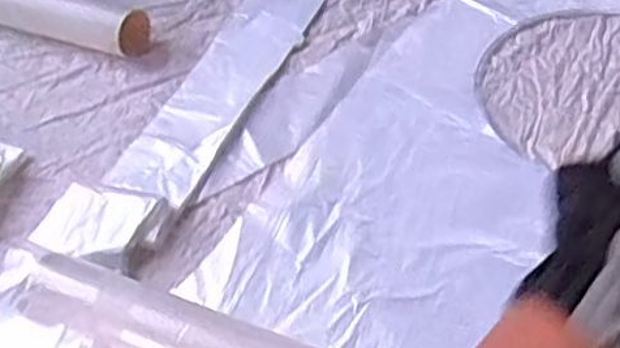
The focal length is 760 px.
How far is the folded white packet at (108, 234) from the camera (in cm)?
46.6
